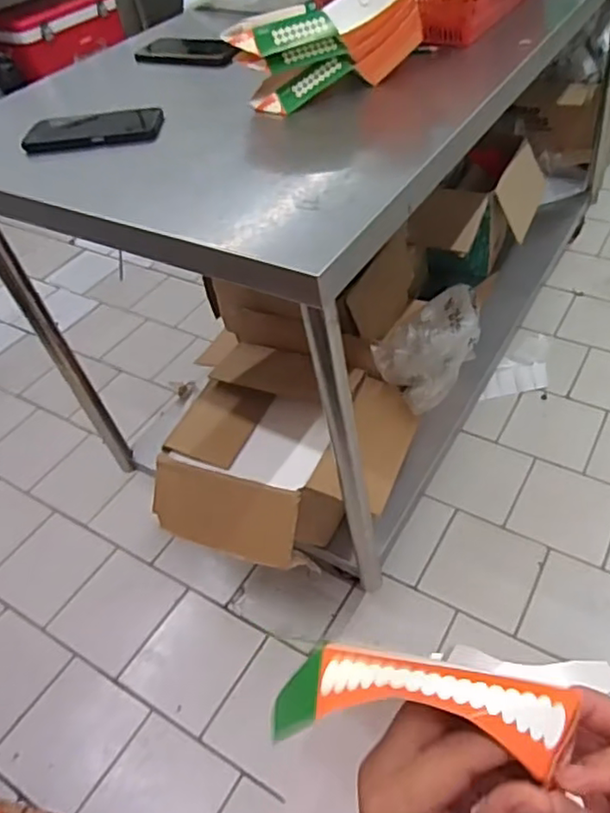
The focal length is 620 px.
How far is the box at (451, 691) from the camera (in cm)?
24.3
